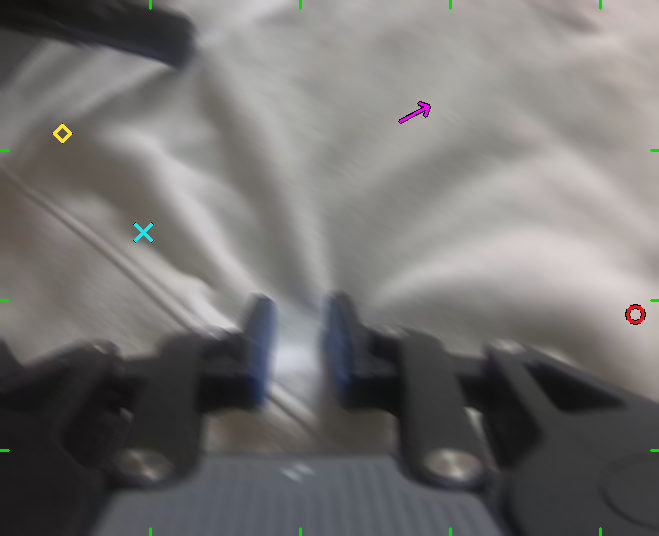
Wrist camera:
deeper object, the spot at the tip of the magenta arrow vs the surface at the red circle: The spot at the tip of the magenta arrow.
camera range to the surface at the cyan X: 0.169 m.
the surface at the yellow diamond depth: 0.204 m.
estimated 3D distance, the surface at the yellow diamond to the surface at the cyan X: 0.079 m.
